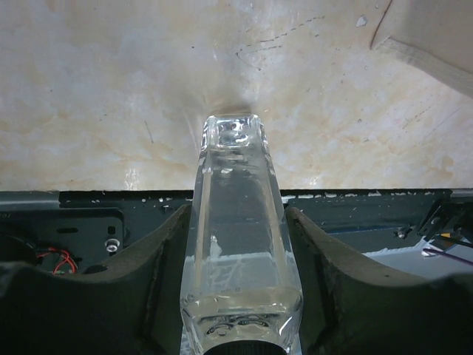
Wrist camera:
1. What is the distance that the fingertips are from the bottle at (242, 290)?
2.0 inches
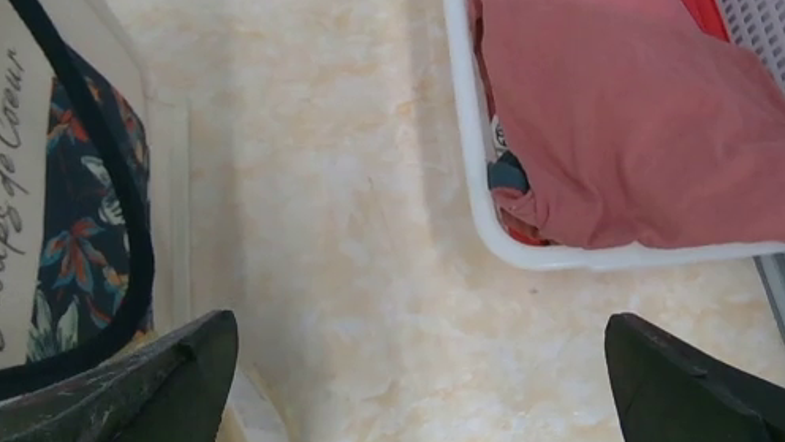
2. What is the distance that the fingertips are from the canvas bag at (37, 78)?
11.5 inches
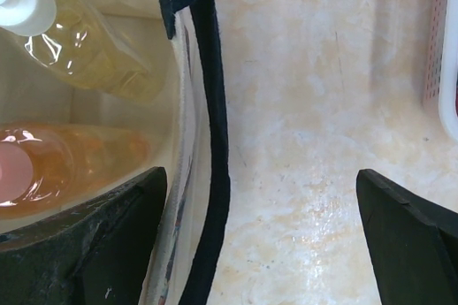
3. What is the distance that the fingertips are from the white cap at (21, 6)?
5.9 inches
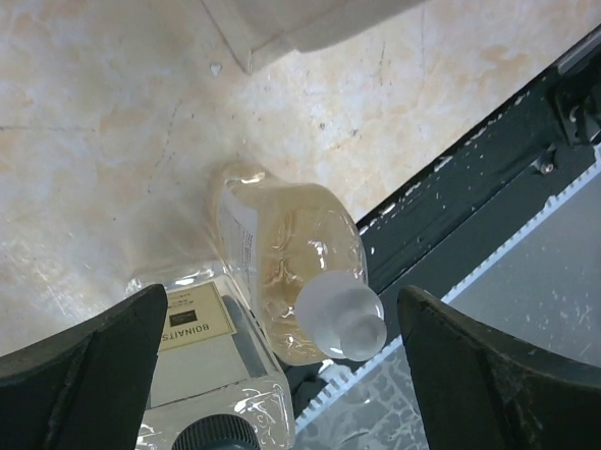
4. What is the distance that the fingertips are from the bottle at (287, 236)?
1.1 inches
